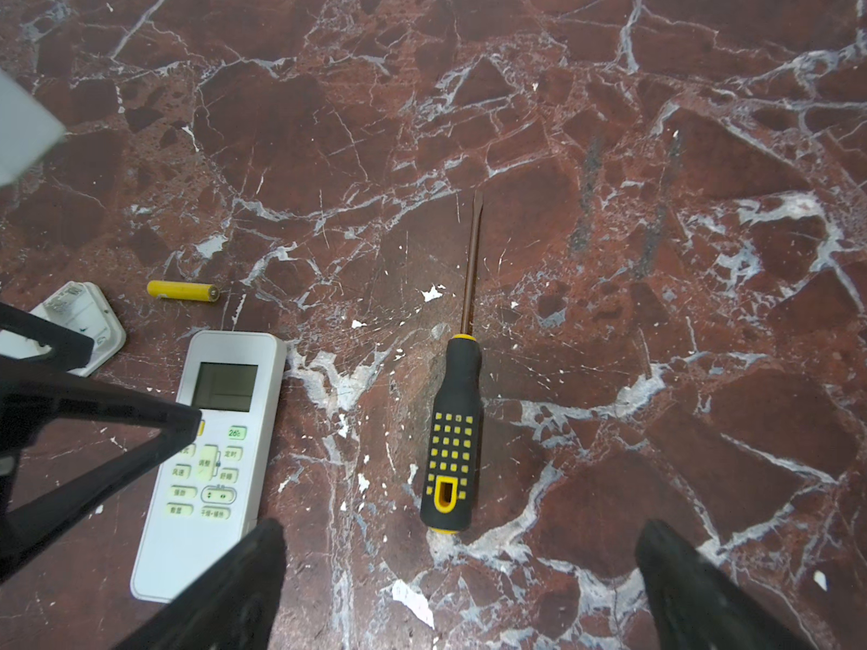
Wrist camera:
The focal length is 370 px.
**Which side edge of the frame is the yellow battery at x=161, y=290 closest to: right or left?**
left

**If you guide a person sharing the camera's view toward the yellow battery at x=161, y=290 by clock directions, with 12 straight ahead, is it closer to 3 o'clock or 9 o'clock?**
9 o'clock

